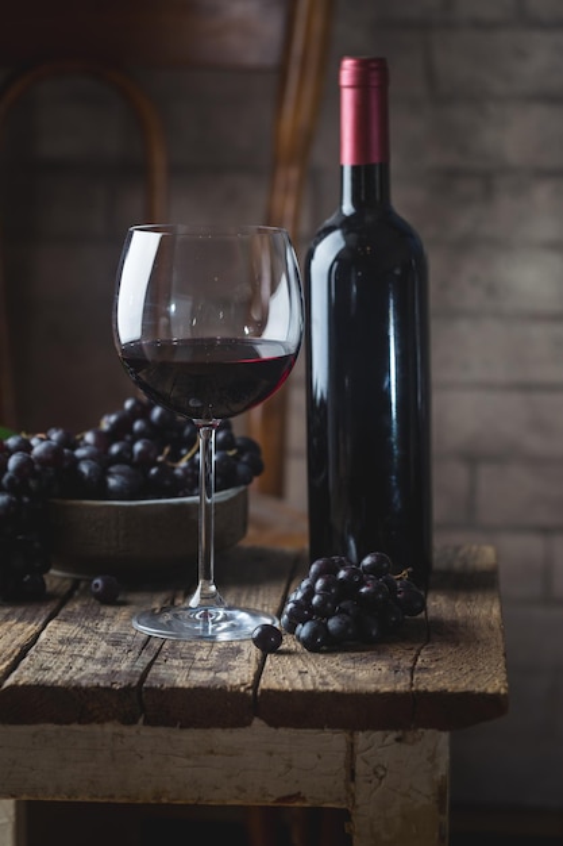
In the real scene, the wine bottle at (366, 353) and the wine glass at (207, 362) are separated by 127 mm, point to point.
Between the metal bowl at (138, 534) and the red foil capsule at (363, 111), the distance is 281 mm.
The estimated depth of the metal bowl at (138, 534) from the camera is 1186 mm.
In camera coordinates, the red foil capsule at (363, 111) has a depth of 1160 mm.
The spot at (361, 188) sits 1179 mm from the camera.
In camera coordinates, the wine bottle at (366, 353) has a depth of 1177 mm.
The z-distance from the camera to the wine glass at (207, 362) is 1088 mm.
